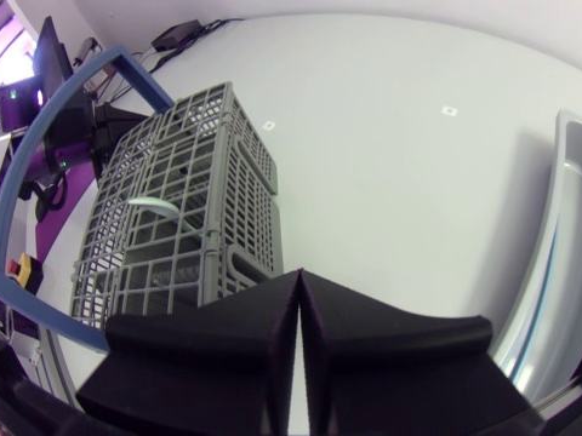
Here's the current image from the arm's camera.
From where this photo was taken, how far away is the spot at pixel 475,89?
27.0 centimetres
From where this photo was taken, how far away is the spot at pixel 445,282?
19.3 centimetres
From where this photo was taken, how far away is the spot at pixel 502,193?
20.4 centimetres
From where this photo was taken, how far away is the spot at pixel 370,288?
21.5 centimetres
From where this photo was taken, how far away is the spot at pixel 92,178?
51.6 centimetres
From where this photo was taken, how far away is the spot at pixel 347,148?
29.3 centimetres
